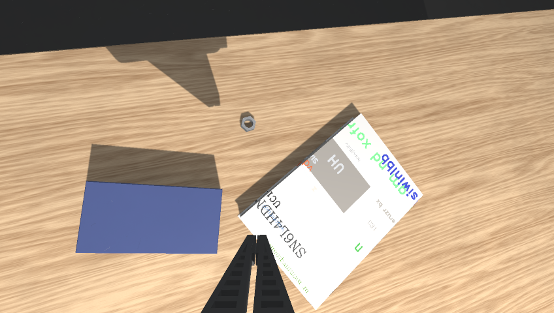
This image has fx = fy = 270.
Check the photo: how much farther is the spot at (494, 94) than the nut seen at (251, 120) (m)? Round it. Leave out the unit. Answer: 0.11
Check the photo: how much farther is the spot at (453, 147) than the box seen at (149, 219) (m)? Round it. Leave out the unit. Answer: 0.15
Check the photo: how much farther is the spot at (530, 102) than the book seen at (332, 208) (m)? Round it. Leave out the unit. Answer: 0.13
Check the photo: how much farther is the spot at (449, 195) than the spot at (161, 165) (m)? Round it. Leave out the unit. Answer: 0.09
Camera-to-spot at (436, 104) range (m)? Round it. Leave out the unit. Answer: 0.41
